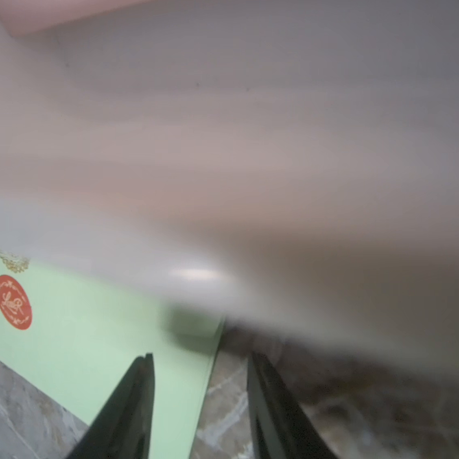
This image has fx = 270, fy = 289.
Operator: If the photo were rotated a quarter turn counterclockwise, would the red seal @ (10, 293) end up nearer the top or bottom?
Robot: Bottom
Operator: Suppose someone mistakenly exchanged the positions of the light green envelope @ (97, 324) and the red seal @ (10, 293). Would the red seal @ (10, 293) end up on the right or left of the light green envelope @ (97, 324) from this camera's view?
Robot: Right
